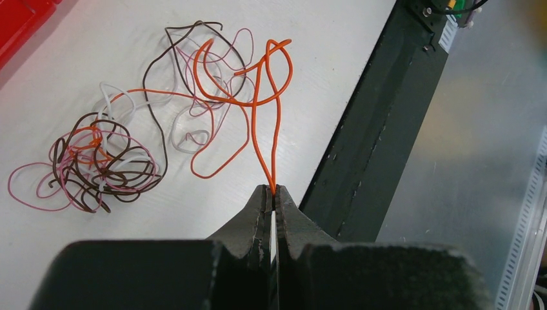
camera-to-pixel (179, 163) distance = 29 cm
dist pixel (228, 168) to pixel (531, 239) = 66 cm
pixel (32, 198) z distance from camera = 24 cm
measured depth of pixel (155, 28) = 28 cm
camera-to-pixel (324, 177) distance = 36 cm
